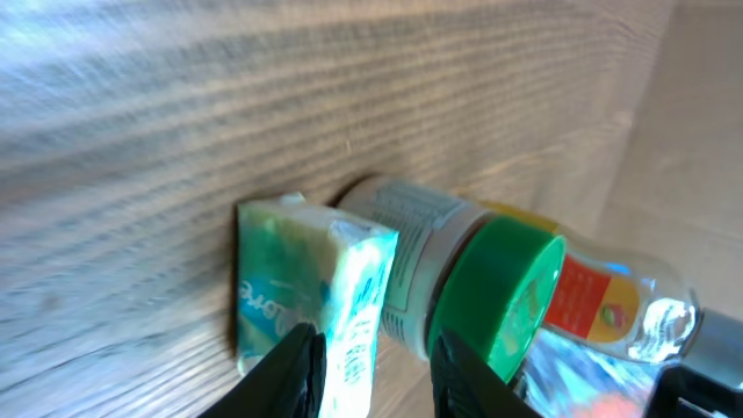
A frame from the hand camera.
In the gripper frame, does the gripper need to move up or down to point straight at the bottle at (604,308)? It's down in the gripper's frame.
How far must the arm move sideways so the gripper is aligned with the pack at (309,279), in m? Close to 0.018 m to the left.
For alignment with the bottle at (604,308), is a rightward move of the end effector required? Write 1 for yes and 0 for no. 1
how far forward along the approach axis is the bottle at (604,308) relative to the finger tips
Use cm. Approx. 8.0 cm.
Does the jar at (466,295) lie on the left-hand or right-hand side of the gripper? Right, as far as I can tell.
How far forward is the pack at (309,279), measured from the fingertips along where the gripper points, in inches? The pack at (309,279) is 0.8 in ahead.
